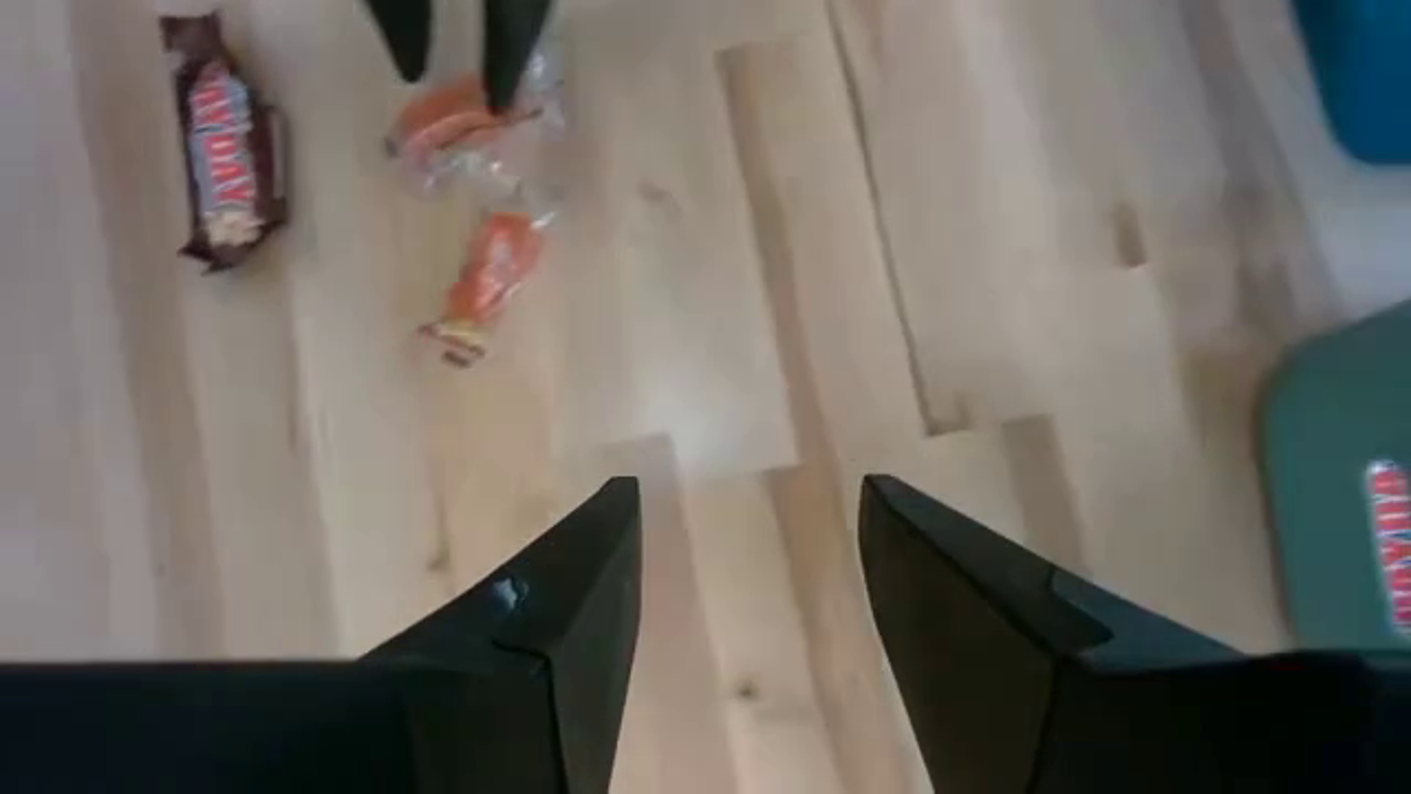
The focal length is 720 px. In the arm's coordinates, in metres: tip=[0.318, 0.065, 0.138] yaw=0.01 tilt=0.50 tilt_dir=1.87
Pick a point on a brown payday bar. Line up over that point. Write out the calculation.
Brown payday bar: at (228, 120)
Going straight down, the gripper lands at: (797, 494)
Gap right in the picture ≈ -0.200 m
Gap up in the picture ≈ 0.132 m
Picture right, in the arm's axes = (cos(yaw), sin(yaw)) = (cos(0.01), sin(0.01)) = (1.000, 0.010)
Picture up, in the arm's axes = (-sin(yaw), cos(yaw)) = (-0.010, 1.000)
Move = gap right × picture right + gap up × picture up = -0.200 × (1.000, 0.010) + 0.132 × (-0.010, 1.000) = (-0.201, 0.130) m
Goal = tip + move = (0.318, 0.065) + (-0.201, 0.130) = (0.117, 0.195) m
Distance to move = √((-0.201)² + 0.130²) = 0.239 m
Lined up before moving (within 0.02 m)? 0.239 ≥ 0.02, so no
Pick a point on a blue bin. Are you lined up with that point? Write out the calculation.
Blue bin: at (1370, 100)
Going straight down, the gripper lands at: (797, 494)
Gap right in the picture ≈ 0.181 m
Gap up in the picture ≈ 0.124 m
Picture right, in the arm's axes = (cos(yaw), sin(yaw)) = (cos(0.01), sin(0.01)) = (1.000, 0.010)
Picture up, in the arm's axes = (-sin(yaw), cos(yaw)) = (-0.010, 1.000)
Move = gap right × picture right + gap up × picture up = 0.181 × (1.000, 0.010) + 0.124 × (-0.010, 1.000) = (0.180, 0.126) m
Goal = tip + move = (0.318, 0.065) + (0.180, 0.126) = (0.498, 0.191) m
Distance to move = √(0.180² + 0.126²) = 0.220 m
Lined up (within 0.02 m)? 0.220 ≥ 0.02, so no
